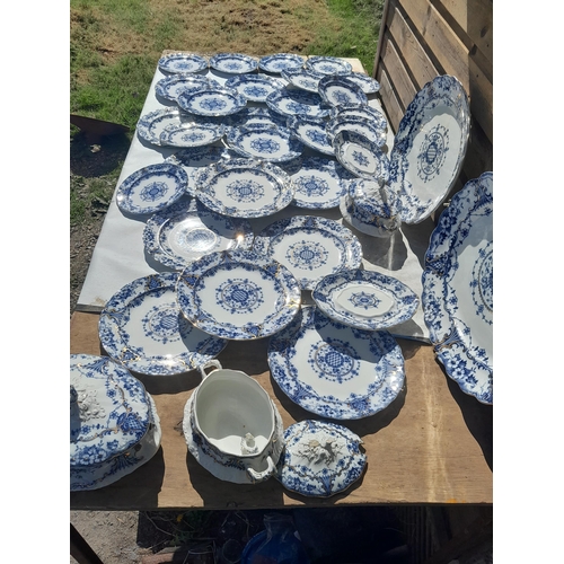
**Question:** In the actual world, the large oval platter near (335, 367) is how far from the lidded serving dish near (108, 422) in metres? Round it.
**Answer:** 0.4

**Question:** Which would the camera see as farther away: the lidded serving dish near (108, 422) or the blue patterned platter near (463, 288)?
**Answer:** blue patterned platter

